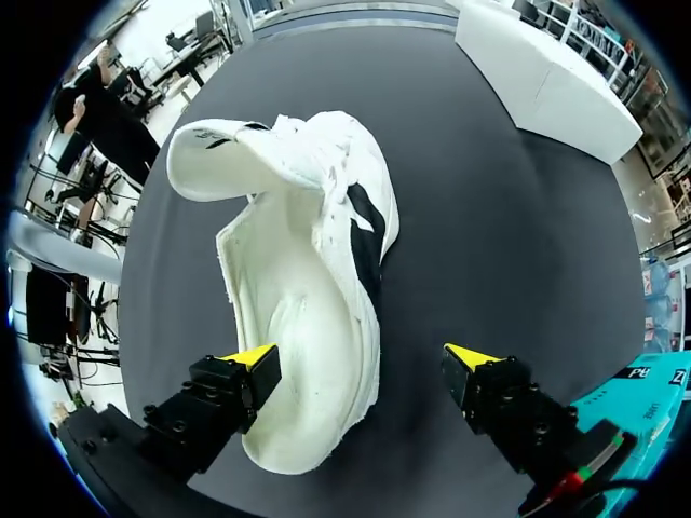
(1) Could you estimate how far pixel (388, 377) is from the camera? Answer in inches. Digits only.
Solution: 7.1
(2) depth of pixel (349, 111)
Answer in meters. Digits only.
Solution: 0.257
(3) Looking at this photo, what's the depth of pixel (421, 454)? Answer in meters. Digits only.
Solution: 0.158
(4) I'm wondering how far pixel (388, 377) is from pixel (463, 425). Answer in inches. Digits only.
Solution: 3.8
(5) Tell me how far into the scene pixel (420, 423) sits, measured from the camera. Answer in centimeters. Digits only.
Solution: 16.7
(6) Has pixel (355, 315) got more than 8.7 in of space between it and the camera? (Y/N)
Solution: N.
